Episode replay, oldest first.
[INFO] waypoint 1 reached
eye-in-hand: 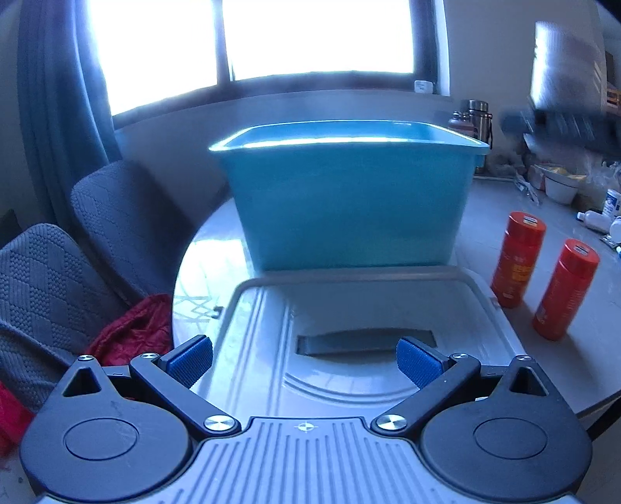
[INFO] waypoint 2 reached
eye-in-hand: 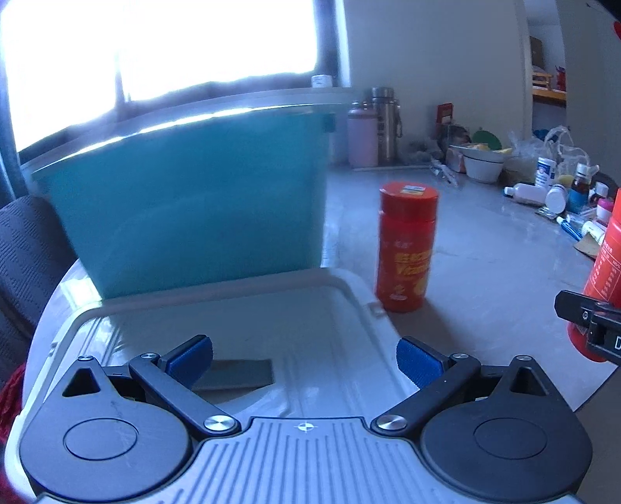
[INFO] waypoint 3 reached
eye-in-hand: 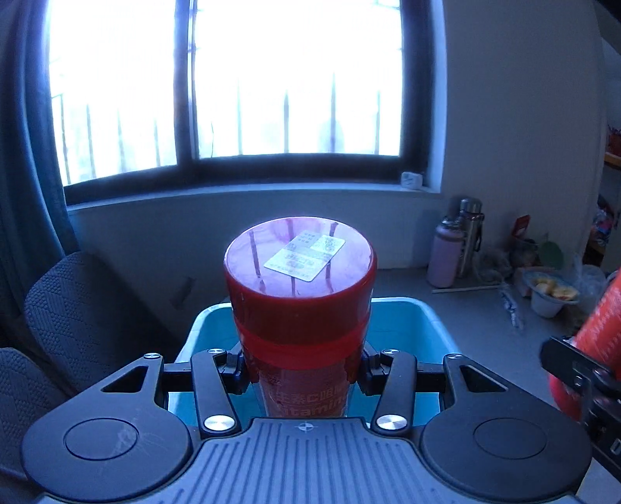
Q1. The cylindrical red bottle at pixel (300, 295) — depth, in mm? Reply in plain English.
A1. Around 73 mm.

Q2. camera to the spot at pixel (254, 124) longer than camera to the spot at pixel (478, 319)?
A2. Yes

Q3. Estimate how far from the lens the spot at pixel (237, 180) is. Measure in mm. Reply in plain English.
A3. About 839 mm from the camera.

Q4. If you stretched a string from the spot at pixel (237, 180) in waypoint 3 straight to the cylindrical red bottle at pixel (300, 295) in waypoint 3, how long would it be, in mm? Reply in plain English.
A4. I'd say 827 mm.

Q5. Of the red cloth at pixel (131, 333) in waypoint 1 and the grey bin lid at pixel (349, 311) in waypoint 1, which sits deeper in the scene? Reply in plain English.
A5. The red cloth is more distant.

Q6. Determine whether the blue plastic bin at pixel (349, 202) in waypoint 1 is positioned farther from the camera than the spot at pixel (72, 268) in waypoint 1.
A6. No

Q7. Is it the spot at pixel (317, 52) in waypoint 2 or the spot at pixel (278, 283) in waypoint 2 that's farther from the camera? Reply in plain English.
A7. Looks like the spot at pixel (317, 52) in waypoint 2.

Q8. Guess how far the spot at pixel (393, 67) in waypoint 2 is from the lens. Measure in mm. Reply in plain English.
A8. Close to 743 mm.

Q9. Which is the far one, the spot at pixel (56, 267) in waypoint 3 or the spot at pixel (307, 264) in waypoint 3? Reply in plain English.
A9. the spot at pixel (56, 267) in waypoint 3

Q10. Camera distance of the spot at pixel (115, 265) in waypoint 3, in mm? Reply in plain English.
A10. Close to 801 mm.

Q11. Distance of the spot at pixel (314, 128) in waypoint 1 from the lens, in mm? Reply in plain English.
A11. Its depth is about 454 mm.

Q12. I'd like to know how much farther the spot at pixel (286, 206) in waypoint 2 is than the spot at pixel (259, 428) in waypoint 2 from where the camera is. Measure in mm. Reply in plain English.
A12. That's about 204 mm.

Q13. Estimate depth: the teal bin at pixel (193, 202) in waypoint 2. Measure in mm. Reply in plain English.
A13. That's 236 mm.

